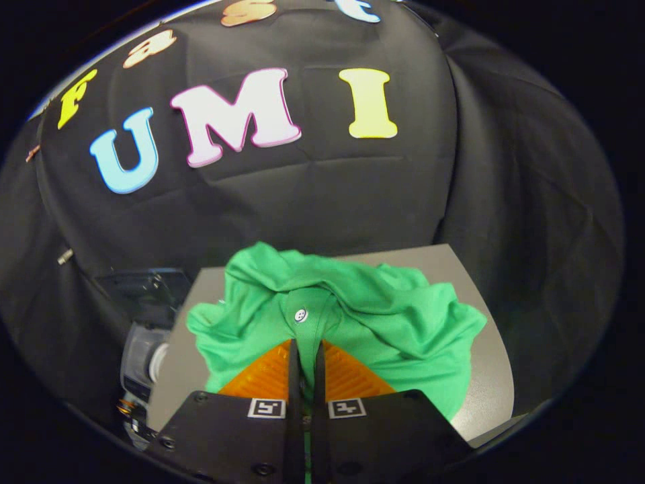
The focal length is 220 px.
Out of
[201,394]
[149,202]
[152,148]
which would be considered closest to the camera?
[201,394]

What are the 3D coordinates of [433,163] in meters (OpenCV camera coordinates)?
(0.387, -0.318, 0.654)

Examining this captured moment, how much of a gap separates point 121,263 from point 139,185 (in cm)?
45.3

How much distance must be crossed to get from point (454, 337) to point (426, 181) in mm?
715

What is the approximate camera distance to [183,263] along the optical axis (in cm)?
75.6

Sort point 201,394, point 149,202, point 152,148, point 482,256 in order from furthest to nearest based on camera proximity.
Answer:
point 482,256, point 149,202, point 152,148, point 201,394

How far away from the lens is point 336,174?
675 mm

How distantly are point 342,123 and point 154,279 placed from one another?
676 mm

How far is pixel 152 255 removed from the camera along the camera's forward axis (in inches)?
27.66

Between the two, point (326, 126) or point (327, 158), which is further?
point (327, 158)

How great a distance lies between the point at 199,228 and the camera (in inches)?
27.20

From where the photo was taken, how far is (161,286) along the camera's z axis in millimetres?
337

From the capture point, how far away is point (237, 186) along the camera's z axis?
2.105 ft

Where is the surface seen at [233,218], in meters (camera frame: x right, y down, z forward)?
(-0.300, -0.093, 0.701)

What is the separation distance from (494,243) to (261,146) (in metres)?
0.843

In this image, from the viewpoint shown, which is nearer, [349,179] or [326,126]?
[326,126]

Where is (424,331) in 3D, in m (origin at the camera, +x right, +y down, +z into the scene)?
(0.076, 0.073, 0.137)

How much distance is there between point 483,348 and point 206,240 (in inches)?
32.69

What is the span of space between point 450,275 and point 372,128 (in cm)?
57.9

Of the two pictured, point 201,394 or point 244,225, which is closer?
point 201,394

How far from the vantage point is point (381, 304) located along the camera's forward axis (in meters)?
0.159

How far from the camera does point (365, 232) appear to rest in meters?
0.822

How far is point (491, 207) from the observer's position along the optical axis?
1.850 ft
